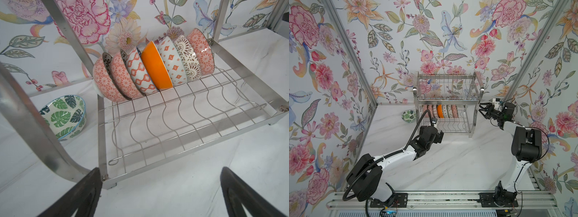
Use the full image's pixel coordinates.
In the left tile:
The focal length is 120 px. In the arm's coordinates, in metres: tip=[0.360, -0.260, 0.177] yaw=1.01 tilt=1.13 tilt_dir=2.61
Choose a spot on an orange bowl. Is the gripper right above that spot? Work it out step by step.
Orange bowl: pixel (156, 65)
Spot straight below the gripper: (168, 193)
Error right in the picture ≈ -0.012 m
Error up in the picture ≈ 0.198 m
Picture right, in the arm's axes = (cos(yaw), sin(yaw)) = (cos(1.01), sin(1.01)) = (0.532, 0.847)
Picture up, in the arm's axes = (-sin(yaw), cos(yaw)) = (-0.847, 0.532)
Move = error right × picture right + error up × picture up = -0.012 × (0.532, 0.847) + 0.198 × (-0.847, 0.532) = (-0.174, 0.095) m
New position = tip + move = (0.360, -0.260) + (-0.174, 0.095) = (0.186, -0.165) m
Length of the move = √((-0.174)² + 0.095²) = 0.198 m
Lined up (within 0.02 m)? 0.198 ≥ 0.02, so no
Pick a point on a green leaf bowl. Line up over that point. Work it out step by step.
Green leaf bowl: pixel (64, 116)
Spot straight below the gripper: (168, 193)
Error right in the picture ≈ -0.276 m
Error up in the picture ≈ 0.165 m
Picture right, in the arm's axes = (cos(yaw), sin(yaw)) = (cos(1.01), sin(1.01)) = (0.532, 0.847)
Picture up, in the arm's axes = (-sin(yaw), cos(yaw)) = (-0.847, 0.532)
Move = error right × picture right + error up × picture up = -0.276 × (0.532, 0.847) + 0.165 × (-0.847, 0.532) = (-0.287, -0.146) m
New position = tip + move = (0.360, -0.260) + (-0.287, -0.146) = (0.073, -0.406) m
Length of the move = √((-0.287)² + (-0.146)²) = 0.322 m
Already lined up (within 0.02 m)? 0.322 ≥ 0.02, so no
